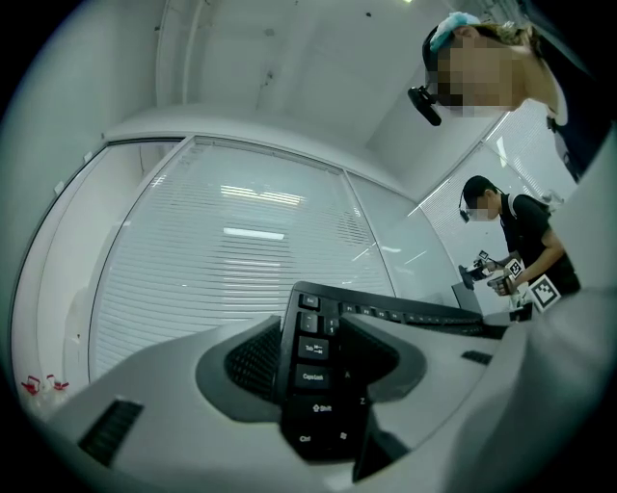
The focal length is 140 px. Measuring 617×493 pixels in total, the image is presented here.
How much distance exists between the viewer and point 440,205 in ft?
4.501

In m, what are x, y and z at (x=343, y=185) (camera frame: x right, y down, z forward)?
(0.266, -0.478, 1.080)

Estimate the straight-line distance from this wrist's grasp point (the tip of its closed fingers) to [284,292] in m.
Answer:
0.396

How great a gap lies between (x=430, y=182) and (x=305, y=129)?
66.82 inches

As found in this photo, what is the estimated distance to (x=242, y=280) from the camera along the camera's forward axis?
1.456ft

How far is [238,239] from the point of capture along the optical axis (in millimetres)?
515

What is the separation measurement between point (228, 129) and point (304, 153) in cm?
63.7

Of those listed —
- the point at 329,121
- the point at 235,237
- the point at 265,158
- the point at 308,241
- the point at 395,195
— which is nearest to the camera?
the point at 235,237

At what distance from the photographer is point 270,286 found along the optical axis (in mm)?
472

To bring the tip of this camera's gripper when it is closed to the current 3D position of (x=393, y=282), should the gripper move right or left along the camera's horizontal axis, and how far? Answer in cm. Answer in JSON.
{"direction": "right", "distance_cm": 42.9}

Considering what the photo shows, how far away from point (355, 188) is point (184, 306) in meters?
1.211

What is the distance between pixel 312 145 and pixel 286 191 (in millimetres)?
757

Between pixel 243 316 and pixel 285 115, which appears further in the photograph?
pixel 285 115

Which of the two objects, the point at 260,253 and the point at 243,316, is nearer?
the point at 243,316

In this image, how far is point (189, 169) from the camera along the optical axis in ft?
1.921

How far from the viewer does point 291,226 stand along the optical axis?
0.647 meters

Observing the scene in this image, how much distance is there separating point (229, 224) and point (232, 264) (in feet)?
0.564

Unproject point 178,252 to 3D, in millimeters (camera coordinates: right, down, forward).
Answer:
(-443, 24, 393)

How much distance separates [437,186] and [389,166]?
31.89 inches

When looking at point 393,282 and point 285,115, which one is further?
point 285,115

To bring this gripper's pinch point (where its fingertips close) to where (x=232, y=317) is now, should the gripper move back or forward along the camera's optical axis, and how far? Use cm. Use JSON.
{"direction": "forward", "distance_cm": 26.4}

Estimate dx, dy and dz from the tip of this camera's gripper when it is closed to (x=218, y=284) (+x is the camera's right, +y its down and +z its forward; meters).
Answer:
(-0.296, 0.069, 0.294)

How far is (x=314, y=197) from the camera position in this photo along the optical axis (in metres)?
0.837

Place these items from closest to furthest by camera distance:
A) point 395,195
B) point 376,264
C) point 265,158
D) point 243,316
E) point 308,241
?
point 243,316, point 308,241, point 376,264, point 265,158, point 395,195

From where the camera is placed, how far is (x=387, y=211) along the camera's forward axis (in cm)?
107.7

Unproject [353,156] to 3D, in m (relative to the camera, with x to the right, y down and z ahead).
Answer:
(0.492, -1.018, 1.461)

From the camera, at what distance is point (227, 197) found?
0.592 metres
